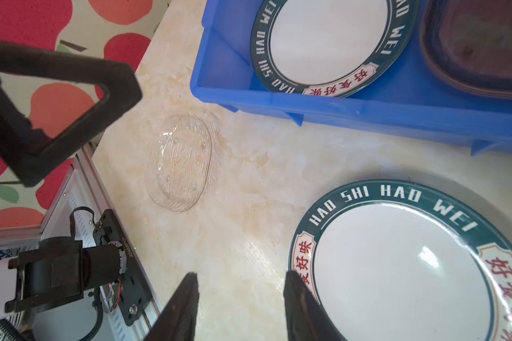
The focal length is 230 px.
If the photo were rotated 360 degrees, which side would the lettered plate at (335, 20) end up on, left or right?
right
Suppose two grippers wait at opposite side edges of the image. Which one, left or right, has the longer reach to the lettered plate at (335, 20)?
left
